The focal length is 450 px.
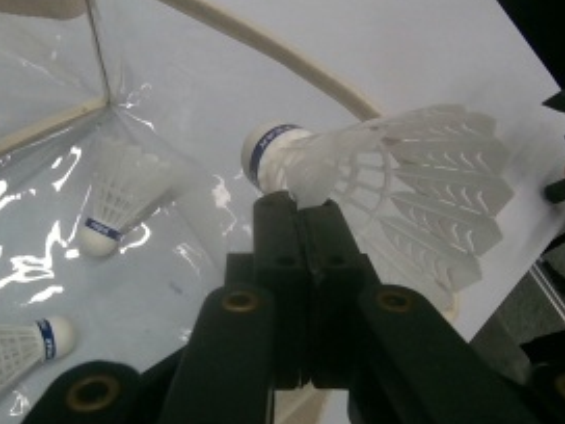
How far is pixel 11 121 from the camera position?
311 mm

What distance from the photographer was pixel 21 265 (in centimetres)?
29.2

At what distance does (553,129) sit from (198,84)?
48.4cm

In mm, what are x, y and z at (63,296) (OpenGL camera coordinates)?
(-150, -58, -299)

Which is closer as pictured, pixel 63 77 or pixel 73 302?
pixel 73 302

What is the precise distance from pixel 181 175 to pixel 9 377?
0.604 feet

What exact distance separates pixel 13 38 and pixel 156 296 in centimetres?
22.5

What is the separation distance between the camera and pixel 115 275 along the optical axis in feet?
1.040

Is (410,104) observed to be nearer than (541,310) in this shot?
Yes

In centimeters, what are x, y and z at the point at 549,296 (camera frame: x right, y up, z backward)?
(89.0, -28.1, -158.0)

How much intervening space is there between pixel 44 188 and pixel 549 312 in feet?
5.480

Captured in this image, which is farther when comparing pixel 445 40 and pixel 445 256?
pixel 445 40

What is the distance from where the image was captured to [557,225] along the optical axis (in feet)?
1.851

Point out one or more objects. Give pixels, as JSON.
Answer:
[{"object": "white shuttlecock", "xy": [387, 175]}]

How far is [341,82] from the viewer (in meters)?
0.178

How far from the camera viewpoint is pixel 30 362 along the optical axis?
0.834 ft

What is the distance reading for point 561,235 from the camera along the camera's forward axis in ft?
2.249

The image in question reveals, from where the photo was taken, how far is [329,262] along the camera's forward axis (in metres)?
0.084
